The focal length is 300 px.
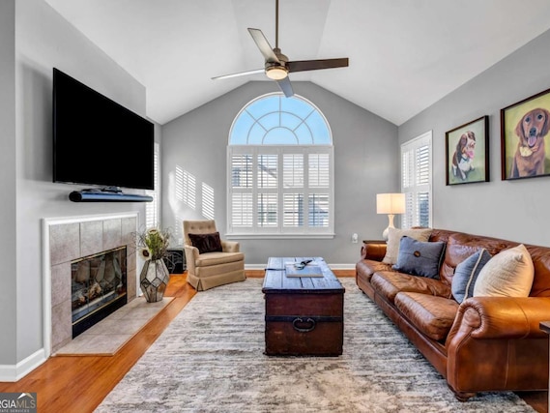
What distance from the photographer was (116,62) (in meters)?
3.49

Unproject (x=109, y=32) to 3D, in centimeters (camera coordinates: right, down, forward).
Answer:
(-163, -173, 305)

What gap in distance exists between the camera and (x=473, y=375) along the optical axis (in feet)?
5.90

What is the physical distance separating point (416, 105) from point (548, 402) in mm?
3953

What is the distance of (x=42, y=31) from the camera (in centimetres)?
243

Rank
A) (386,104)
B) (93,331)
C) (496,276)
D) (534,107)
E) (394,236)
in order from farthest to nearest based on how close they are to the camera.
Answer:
1. (386,104)
2. (394,236)
3. (93,331)
4. (534,107)
5. (496,276)

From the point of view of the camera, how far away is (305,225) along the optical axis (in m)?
5.59

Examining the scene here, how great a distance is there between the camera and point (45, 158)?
2473 mm

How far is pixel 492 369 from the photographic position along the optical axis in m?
1.79

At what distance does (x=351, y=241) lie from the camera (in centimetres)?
554

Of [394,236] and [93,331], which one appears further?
[394,236]

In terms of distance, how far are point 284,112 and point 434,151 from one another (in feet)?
8.88

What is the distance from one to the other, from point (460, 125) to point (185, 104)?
4226 millimetres

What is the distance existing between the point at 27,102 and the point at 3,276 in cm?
128

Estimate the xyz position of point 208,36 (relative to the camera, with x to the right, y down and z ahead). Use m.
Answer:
(-0.81, -2.08, 3.73)

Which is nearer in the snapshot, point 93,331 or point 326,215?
point 93,331

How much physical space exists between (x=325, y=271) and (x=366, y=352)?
854mm

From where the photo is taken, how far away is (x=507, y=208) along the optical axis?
2820mm

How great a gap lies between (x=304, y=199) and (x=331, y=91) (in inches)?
80.4

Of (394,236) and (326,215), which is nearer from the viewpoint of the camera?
(394,236)

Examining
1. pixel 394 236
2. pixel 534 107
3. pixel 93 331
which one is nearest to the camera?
pixel 534 107

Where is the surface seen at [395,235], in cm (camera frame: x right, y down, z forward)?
(155, 37, 381)

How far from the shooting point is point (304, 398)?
1909 mm
